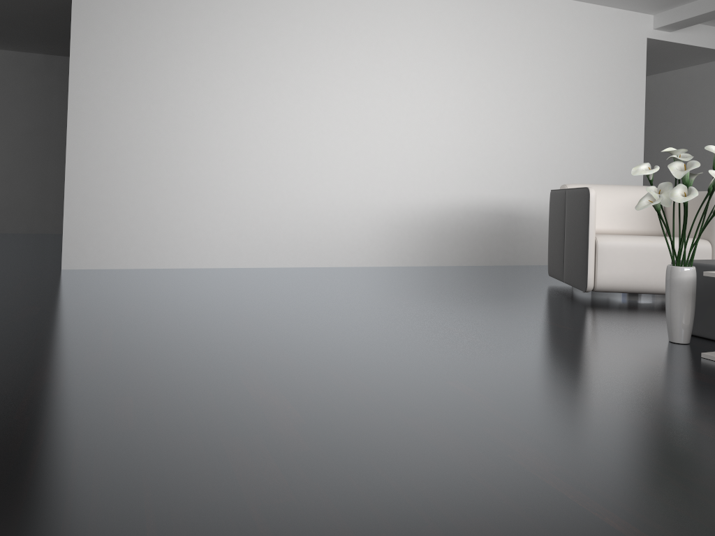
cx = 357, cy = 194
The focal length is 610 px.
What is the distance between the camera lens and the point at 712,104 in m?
7.00

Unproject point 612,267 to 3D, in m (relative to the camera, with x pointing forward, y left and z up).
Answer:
(3.51, -1.45, -0.42)

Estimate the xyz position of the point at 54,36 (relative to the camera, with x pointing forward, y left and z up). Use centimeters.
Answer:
(686, 338, 176)

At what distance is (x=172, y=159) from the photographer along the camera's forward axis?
4478 millimetres

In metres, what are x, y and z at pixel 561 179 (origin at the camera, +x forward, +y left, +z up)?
(5.75, -1.90, 0.14)

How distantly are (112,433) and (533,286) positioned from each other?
3.27 metres

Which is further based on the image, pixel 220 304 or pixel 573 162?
pixel 573 162

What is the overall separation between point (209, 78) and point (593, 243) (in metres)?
2.90

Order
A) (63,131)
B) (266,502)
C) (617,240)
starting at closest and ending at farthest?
(266,502)
(617,240)
(63,131)

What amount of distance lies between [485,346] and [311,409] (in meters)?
0.97

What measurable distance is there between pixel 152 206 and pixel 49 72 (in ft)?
14.6

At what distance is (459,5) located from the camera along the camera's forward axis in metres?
5.35

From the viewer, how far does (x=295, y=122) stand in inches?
190

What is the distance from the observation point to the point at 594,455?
132cm

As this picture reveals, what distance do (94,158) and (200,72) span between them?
970 millimetres

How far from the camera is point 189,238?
453cm

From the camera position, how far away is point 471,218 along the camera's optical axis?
17.7ft

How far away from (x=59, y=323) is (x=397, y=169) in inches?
124

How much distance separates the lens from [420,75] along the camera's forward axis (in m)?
5.22

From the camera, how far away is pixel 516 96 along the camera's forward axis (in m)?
5.57

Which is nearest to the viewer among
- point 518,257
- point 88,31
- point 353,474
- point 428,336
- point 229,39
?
point 353,474

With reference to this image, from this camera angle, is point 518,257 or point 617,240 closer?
point 617,240

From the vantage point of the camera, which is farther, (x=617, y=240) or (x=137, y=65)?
(x=137, y=65)
